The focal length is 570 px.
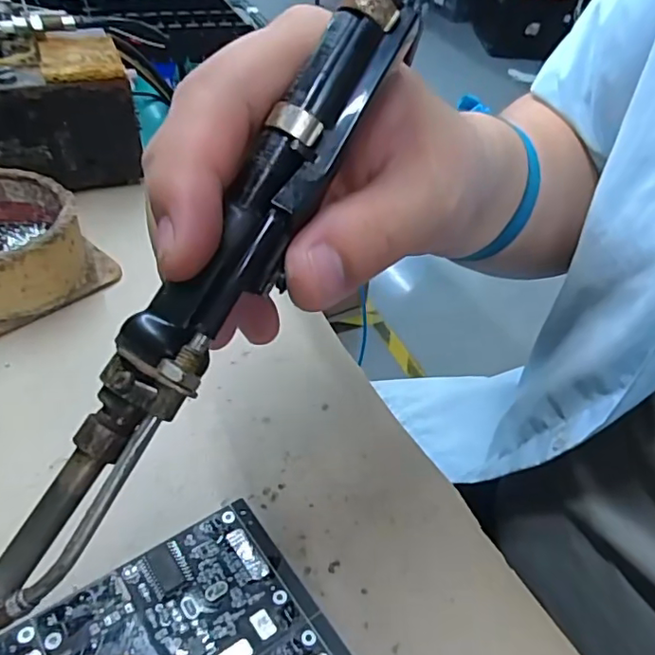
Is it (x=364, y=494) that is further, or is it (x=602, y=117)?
(x=602, y=117)

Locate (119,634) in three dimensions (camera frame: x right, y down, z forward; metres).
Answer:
(-0.059, 0.088, 0.158)

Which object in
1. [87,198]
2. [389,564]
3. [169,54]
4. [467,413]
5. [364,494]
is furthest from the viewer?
[169,54]

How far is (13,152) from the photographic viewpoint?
0.345 meters

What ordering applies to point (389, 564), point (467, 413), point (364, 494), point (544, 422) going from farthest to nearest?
1. point (467, 413)
2. point (544, 422)
3. point (364, 494)
4. point (389, 564)

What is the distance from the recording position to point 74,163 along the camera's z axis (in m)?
0.363

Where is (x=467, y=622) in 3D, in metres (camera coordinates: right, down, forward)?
(0.050, 0.106, 0.195)

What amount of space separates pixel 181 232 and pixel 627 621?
0.822ft

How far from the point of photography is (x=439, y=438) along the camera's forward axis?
437mm

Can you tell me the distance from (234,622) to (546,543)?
0.652ft

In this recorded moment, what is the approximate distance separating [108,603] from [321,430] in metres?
0.114

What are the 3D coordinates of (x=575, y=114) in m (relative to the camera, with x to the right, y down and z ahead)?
(0.144, -0.123, 0.332)

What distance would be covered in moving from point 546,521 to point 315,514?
14.8 centimetres

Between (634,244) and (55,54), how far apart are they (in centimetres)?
33.6

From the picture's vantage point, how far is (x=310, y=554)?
0.680 feet

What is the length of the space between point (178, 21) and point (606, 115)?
41.6 cm

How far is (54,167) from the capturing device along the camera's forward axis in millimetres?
359

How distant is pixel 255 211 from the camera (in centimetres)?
14.8

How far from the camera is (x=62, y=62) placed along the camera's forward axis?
0.341m

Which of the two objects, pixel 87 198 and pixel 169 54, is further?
pixel 169 54

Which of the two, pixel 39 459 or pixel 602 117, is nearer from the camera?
pixel 39 459

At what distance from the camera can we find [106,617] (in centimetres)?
16.1

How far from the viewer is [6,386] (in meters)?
0.257
